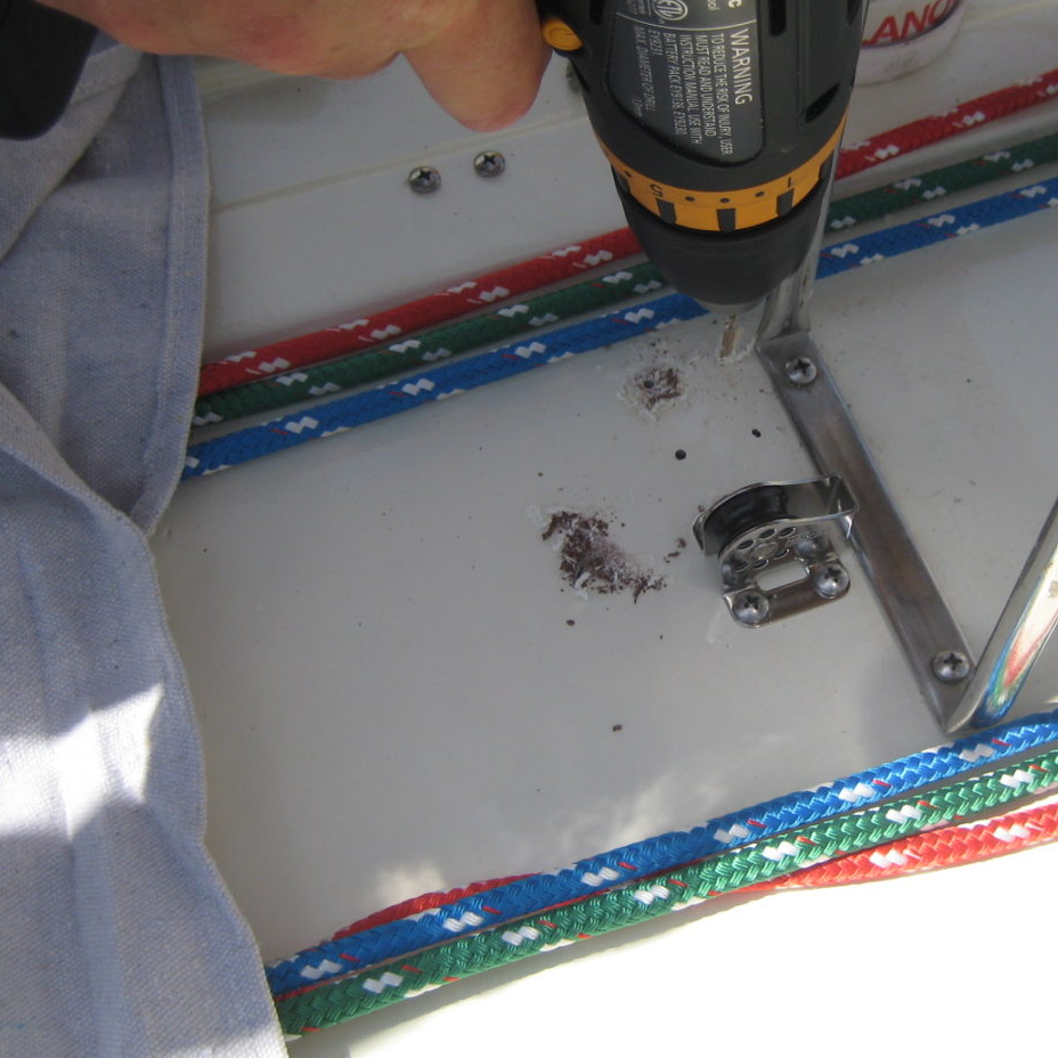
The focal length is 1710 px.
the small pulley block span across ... 3.8 centimetres
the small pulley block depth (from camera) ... 47.4 centimetres
